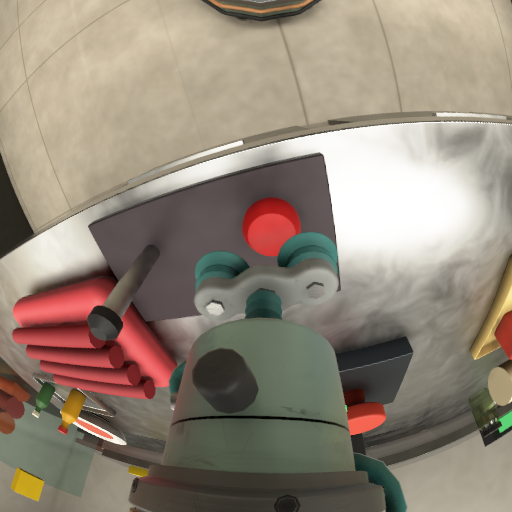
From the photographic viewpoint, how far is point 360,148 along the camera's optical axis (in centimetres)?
16.6

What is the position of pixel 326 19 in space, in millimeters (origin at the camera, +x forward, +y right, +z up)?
(642, 289, 970)

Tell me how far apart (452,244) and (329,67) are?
3.110 ft

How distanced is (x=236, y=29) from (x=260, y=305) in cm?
111.2

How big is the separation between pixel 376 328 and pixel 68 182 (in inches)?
59.69

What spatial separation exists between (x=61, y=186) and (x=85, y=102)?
508mm

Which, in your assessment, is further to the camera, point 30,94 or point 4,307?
point 30,94

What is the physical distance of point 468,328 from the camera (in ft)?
0.915

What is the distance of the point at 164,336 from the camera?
0.958ft

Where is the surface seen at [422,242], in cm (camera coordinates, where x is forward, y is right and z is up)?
(20.6, 16.6, 1.3)

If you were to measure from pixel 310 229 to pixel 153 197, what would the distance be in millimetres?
133

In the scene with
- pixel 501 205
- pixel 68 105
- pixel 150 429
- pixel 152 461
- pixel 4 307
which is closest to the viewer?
pixel 501 205

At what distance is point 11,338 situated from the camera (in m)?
0.385

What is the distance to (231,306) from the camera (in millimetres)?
116

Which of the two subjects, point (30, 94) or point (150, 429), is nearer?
point (150, 429)

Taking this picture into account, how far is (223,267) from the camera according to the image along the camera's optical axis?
12.4cm

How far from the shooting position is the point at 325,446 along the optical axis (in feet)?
0.127

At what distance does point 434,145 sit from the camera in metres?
0.156

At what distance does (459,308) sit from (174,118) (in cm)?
112.8

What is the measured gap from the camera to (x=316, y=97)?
0.842m

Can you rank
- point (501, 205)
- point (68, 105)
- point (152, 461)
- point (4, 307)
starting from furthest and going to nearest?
point (68, 105) > point (152, 461) > point (4, 307) > point (501, 205)

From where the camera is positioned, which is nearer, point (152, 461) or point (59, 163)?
point (152, 461)

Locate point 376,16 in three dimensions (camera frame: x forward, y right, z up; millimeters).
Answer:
(596, 517, 1027)
